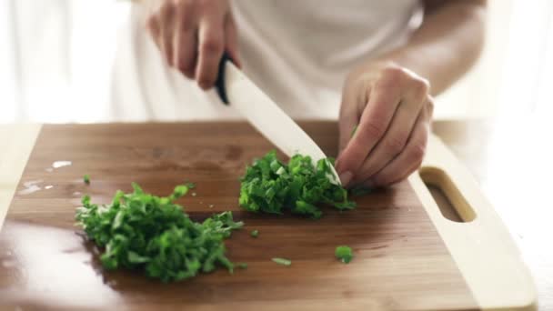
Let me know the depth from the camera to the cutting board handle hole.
The range from the camera to the cutting board handle hole is 89.6 cm.
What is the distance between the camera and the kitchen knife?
The kitchen knife has a depth from the camera of 86.7 cm.
